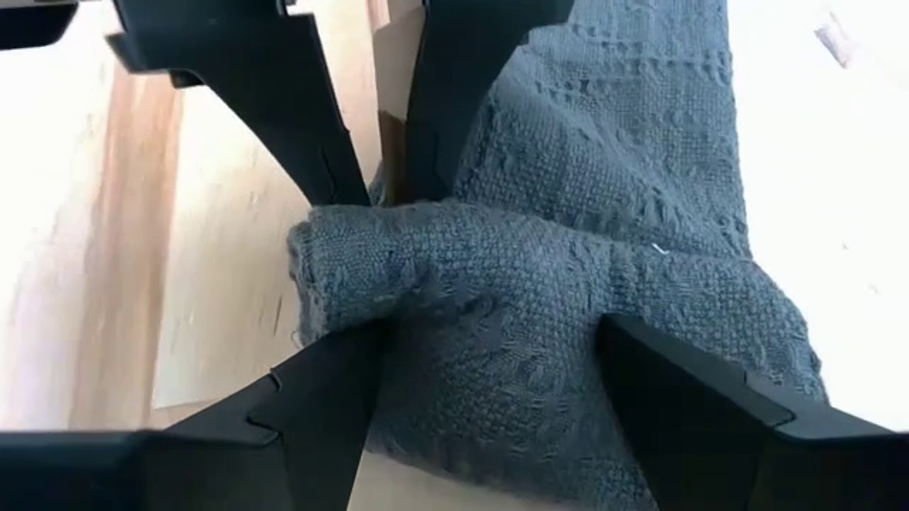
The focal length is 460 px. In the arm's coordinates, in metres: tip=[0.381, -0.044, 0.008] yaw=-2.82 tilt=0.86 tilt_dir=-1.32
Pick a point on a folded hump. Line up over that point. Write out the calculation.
Folded hump: pixel (483, 284)
Spot straight below the gripper: (497, 335)
Offset right in the picture ≈ -0.006 m
Offset up in the picture ≈ 0.003 m
Picture right, in the arm's axes = (cos(yaw), sin(yaw)) = (cos(-2.82), sin(-2.82)) = (-0.949, -0.316)
Picture up, in the arm's axes = (-sin(yaw), cos(yaw)) = (0.316, -0.949)
Move = offset right · picture right + offset up · picture up = -0.006 · (-0.949, -0.316) + 0.003 · (0.316, -0.949) = (0.007, -0.001) m
Goal = tip + move = (0.381, -0.044) + (0.007, -0.001) = (0.388, -0.045) m
Length of the move = √(0.007² + (-0.001)²) = 0.007 m
Lined up before moving (within 0.02 m)? 0.007 < 0.02, so yes
